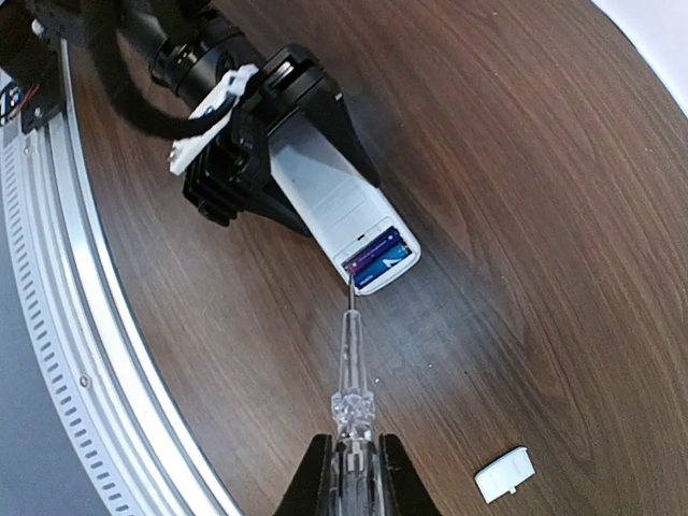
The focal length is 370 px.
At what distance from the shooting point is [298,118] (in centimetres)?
23.3

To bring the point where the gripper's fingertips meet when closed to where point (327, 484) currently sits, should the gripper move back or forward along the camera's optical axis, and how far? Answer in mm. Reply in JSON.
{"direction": "back", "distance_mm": 26}

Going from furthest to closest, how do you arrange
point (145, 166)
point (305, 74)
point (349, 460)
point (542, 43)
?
point (542, 43) → point (145, 166) → point (305, 74) → point (349, 460)

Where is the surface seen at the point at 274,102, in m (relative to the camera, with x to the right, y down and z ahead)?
(-0.040, -0.082, 0.182)

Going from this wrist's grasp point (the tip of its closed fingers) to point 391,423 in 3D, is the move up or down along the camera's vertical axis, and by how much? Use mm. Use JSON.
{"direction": "down", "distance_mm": 73}

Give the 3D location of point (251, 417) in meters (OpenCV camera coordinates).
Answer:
(-0.076, 0.124, 0.255)

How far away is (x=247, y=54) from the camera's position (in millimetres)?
187

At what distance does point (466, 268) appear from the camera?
28.3cm

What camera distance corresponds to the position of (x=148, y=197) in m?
0.290

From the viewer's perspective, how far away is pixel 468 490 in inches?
9.66

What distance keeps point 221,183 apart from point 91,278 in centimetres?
24.0

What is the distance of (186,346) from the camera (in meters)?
0.265

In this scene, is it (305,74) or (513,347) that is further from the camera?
(513,347)

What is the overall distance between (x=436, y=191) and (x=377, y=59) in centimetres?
14.9

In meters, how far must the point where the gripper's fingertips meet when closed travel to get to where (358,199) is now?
0.165

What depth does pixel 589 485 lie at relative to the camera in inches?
9.58

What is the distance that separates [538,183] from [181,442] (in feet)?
1.256

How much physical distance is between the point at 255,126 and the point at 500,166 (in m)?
0.235

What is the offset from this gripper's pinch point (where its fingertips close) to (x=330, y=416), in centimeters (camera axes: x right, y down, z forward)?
(-1.6, 6.7, 16.5)

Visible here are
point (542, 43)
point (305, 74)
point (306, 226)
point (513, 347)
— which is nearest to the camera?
point (305, 74)

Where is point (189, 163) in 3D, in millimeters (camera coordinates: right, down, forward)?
(-66, -38, 138)

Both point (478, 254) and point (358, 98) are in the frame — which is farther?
point (358, 98)

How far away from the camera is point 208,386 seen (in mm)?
259

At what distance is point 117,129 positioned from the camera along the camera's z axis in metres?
0.305

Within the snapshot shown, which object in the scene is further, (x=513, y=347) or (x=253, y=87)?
(x=513, y=347)

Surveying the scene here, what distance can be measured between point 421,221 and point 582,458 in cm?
26.5

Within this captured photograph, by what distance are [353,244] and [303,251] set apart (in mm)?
60
